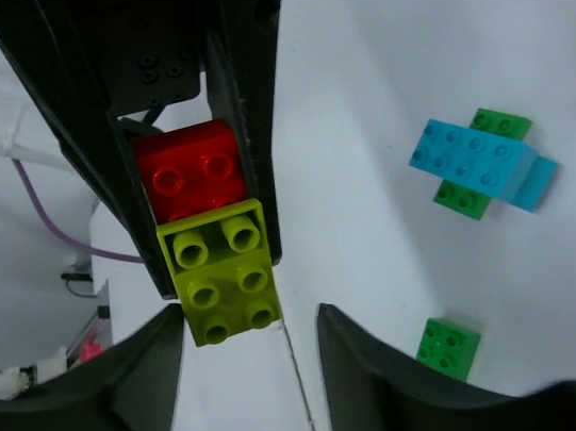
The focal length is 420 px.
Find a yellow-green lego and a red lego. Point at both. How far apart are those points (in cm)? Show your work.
Yellow-green lego: pixel (215, 250), depth: about 13.0 cm
Red lego: pixel (190, 165), depth: about 13.2 cm
Offset across the image: about 2.8 cm
Depth offset = 13.2 - 13.0 = 0.2 cm
Distance = sqrt(offset across the image^2 + depth offset^2) = sqrt(2.8^2 + 0.2^2) = 2.8 cm
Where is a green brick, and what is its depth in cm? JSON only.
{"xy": [447, 348], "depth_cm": 28.7}
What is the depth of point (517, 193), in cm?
24.5
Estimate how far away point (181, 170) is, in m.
0.13
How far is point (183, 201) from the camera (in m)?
0.14
